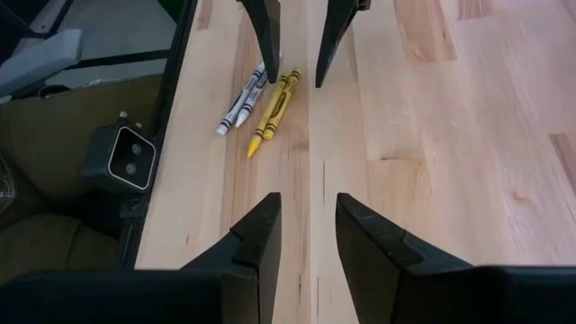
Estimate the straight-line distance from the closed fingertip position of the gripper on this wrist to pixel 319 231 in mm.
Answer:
110

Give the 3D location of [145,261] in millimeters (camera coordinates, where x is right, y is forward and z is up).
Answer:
(-111, 228, -79)

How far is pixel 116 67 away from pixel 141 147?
1703 millimetres

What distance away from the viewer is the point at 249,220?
81 millimetres

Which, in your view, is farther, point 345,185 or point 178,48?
point 178,48

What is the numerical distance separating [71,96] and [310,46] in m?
0.47

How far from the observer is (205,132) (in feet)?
0.89

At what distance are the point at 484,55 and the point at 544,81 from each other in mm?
48

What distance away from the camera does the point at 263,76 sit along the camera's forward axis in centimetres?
28.1

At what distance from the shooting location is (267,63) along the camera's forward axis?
0.24 meters

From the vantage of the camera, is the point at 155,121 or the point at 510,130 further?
the point at 155,121

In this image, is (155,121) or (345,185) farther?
(155,121)

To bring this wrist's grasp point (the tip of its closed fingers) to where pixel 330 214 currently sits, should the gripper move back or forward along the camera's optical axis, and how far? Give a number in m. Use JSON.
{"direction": "forward", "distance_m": 0.108}

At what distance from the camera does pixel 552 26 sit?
25.0 centimetres

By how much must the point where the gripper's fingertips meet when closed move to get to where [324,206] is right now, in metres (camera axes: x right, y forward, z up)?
(0.018, 0.111, -0.016)

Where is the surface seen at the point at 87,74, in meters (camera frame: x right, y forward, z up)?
(-1.141, 1.664, 0.497)

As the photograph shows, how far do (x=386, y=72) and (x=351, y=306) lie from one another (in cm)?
19.6

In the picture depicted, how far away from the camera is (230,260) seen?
2.37 inches

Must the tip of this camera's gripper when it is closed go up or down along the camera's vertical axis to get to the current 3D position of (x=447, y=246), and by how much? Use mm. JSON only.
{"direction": "down", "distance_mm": 38}

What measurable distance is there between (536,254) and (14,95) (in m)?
0.76

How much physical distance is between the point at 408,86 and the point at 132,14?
6.906ft

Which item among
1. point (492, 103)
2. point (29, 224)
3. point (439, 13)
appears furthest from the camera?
point (29, 224)

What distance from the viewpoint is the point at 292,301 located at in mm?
196

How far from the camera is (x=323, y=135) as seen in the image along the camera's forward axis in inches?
9.74

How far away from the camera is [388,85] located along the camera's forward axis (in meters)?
0.26

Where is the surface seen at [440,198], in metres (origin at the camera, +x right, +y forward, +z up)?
(0.110, 0.207, -0.027)

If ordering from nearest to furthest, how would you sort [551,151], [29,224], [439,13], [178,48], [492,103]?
[551,151], [492,103], [439,13], [178,48], [29,224]
